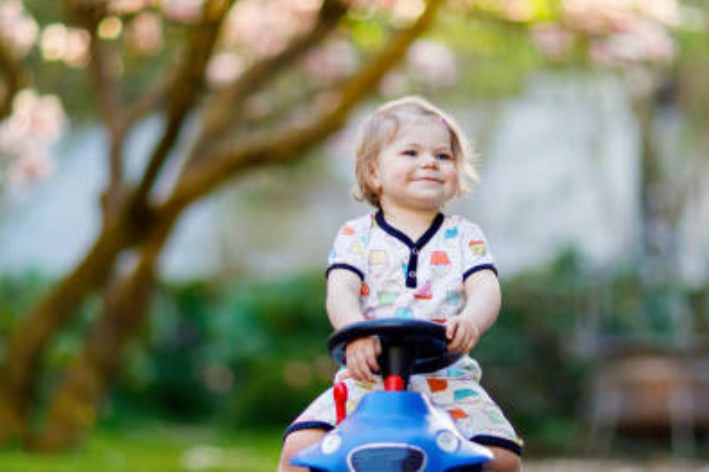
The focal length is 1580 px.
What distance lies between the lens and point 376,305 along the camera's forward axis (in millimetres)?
4518

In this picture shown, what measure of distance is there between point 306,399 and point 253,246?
469 inches

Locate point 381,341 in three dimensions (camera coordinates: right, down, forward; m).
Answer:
(0.07, 0.28, 4.19)

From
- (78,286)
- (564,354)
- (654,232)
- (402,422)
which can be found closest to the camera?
(402,422)

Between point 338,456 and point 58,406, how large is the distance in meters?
6.72

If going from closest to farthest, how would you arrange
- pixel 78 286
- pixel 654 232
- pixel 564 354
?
1. pixel 78 286
2. pixel 564 354
3. pixel 654 232

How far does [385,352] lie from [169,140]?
5.69 metres

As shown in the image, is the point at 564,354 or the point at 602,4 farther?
the point at 564,354

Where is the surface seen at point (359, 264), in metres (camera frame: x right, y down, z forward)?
(0.02, 0.08, 4.53)

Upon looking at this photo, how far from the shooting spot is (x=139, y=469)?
9.29 metres

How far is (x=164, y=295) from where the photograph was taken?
16.7 m

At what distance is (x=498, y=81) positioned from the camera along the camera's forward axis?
17.8 m

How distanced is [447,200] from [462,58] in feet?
46.0

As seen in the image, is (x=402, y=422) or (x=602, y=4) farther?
(x=602, y=4)

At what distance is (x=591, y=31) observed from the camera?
36.8 feet

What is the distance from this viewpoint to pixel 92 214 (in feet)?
84.7

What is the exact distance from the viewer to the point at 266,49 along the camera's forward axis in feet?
39.5

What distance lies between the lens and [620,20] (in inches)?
436

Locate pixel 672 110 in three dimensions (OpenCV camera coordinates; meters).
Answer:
(3.36, -1.33, 16.72)

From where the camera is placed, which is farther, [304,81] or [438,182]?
[304,81]

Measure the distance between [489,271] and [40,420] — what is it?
1070 centimetres

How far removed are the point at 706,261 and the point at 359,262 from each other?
35.6ft

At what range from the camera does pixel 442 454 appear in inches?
160
